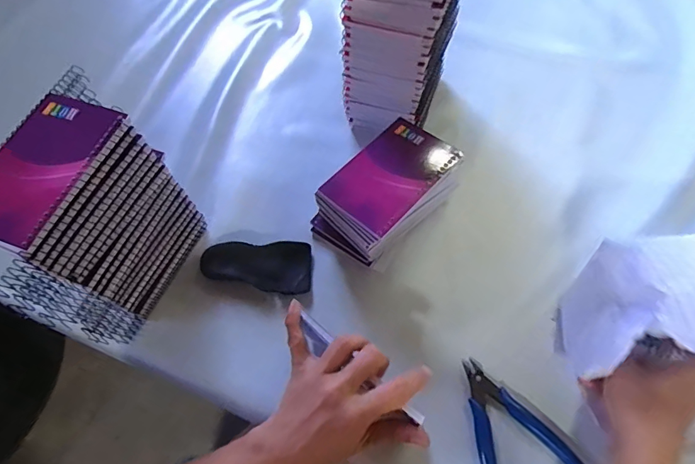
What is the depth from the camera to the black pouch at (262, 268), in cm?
47.7
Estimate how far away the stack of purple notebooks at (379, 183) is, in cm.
46.7
